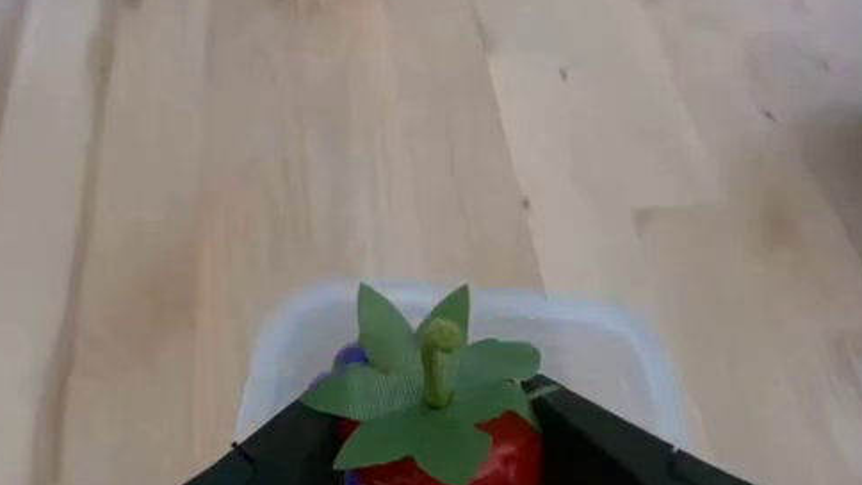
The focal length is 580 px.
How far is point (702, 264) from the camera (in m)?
0.24
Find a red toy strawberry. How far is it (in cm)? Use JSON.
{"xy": [439, 450], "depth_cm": 8.3}
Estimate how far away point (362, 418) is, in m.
0.09
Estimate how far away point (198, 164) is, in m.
0.26
